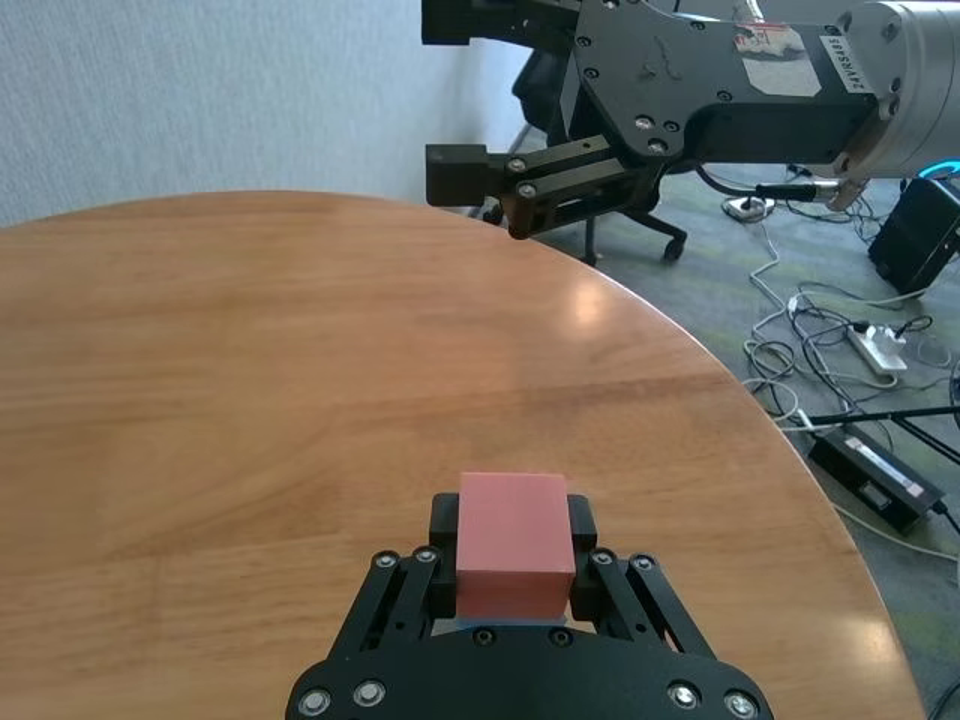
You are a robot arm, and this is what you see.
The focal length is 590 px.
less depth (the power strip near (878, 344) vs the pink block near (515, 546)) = pink block
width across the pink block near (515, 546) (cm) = 2.8
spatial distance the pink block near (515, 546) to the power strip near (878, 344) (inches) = 65.3
